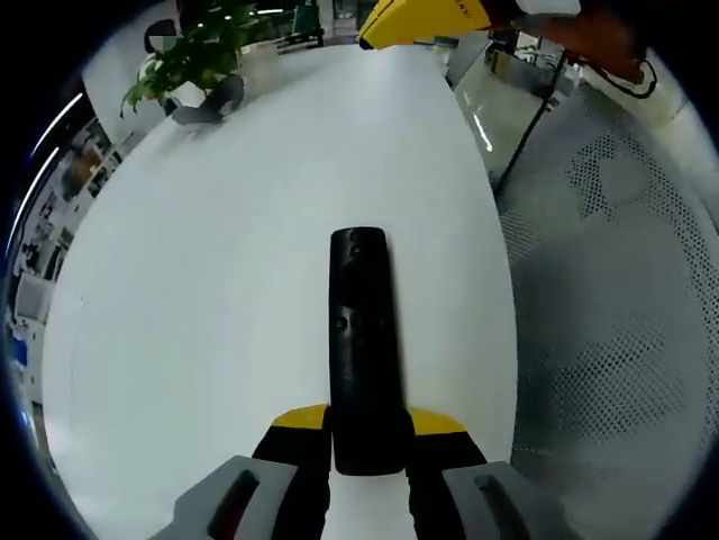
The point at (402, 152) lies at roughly 22.1 cm from the camera.
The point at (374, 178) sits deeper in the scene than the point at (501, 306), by 5.4 cm.
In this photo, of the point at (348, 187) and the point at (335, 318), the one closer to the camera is the point at (335, 318).
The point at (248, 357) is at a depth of 14.1 cm.
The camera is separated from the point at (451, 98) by 30.3 cm.
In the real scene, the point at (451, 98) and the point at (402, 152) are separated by 23.4 cm, point to point.
